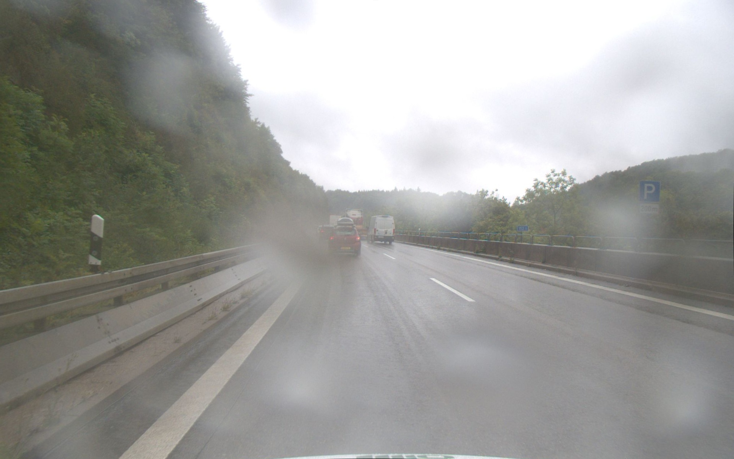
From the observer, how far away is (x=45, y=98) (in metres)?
17.5

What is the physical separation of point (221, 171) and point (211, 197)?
7007 mm

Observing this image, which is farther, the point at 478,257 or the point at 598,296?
the point at 478,257

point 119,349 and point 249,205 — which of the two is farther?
point 249,205

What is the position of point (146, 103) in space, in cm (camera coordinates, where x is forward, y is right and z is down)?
(3330, -1222, -627)

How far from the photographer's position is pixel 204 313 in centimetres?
1011

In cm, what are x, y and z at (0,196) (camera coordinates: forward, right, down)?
(1018, -614, -46)

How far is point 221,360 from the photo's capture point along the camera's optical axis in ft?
23.1

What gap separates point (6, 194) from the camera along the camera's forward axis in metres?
10.3

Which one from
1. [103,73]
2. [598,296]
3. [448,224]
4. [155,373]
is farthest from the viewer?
[448,224]

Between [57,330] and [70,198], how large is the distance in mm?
6579

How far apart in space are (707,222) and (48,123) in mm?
25278

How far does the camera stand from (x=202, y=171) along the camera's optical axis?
32.1 metres

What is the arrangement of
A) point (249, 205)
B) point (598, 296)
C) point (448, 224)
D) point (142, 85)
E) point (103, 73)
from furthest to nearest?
1. point (448, 224)
2. point (249, 205)
3. point (142, 85)
4. point (103, 73)
5. point (598, 296)

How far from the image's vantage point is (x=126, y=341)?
7064 mm

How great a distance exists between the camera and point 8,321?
5.09m

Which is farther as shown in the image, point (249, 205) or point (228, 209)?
point (249, 205)

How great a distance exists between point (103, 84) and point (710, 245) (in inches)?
1038

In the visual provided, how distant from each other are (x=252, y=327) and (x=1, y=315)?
464 cm

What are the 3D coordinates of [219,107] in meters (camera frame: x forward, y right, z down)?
(72.76, -18.11, -13.33)

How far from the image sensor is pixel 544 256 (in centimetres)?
2570

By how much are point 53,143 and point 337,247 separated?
18.0 m

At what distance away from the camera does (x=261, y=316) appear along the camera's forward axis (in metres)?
10.6
